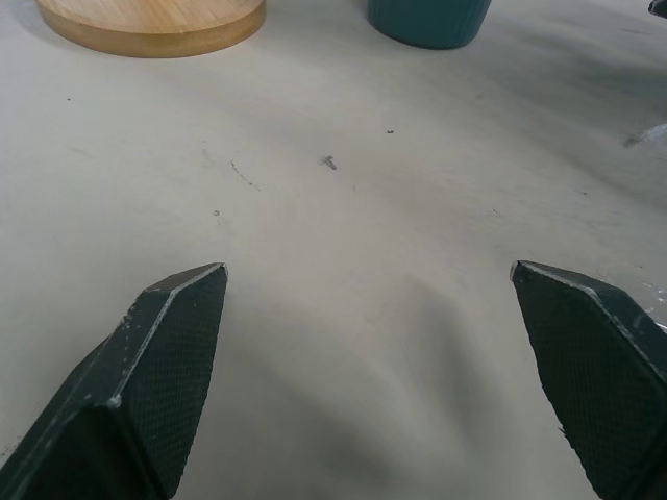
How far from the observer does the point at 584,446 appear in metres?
0.07

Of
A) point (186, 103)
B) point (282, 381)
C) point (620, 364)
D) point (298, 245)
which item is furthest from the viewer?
point (186, 103)

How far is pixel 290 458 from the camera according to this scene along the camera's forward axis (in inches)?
3.69

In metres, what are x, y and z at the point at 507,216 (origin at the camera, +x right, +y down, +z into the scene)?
(0.066, -0.014, 0.157)

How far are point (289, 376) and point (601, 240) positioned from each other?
129mm

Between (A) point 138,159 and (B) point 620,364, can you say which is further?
(A) point 138,159

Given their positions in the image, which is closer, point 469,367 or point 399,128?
point 469,367

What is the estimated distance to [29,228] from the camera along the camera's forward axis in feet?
0.41

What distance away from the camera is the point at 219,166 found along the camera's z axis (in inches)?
6.04

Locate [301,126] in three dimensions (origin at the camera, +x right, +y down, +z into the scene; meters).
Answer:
(-0.014, -0.053, 0.175)

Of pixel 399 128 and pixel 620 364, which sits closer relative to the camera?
pixel 620 364

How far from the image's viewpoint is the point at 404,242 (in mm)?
141

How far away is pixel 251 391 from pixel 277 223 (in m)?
0.06

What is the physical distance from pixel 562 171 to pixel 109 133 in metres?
0.19

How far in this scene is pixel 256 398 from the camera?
0.10 metres

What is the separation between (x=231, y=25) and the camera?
21.3 cm

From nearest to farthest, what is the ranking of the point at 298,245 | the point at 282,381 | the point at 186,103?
the point at 282,381, the point at 298,245, the point at 186,103

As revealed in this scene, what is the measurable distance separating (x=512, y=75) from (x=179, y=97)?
17.9cm

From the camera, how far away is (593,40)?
0.28 meters

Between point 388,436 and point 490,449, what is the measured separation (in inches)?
1.00

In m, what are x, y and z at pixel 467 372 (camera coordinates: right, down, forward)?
(0.037, 0.034, 0.114)

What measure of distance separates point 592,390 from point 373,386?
0.174 ft

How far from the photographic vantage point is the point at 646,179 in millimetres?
184
